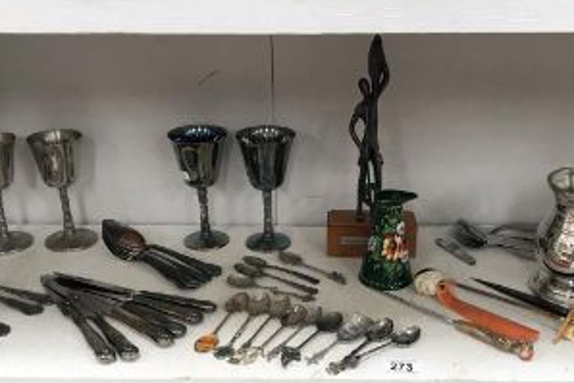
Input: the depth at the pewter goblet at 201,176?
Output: About 1.41m
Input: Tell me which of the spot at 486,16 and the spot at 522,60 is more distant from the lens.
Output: The spot at 522,60
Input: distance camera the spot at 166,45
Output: About 1.42m
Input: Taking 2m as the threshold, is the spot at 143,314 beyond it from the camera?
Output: No
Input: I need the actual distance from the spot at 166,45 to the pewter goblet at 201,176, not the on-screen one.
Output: About 0.17m
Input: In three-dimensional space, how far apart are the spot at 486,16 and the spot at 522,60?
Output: About 0.37m
